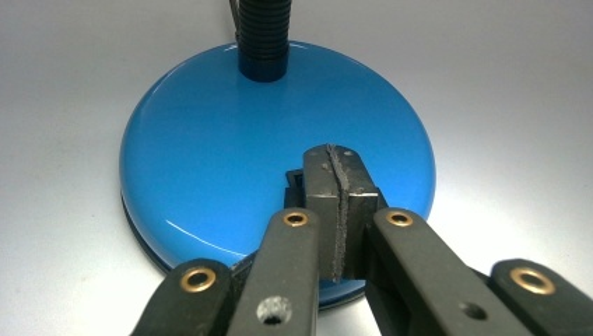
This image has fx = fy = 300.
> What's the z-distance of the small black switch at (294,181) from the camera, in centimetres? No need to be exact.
11 centimetres.
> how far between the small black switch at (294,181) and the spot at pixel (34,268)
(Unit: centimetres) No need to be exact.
10 centimetres.
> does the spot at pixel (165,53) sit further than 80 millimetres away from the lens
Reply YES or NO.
YES.
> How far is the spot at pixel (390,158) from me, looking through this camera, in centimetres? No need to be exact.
13 centimetres.
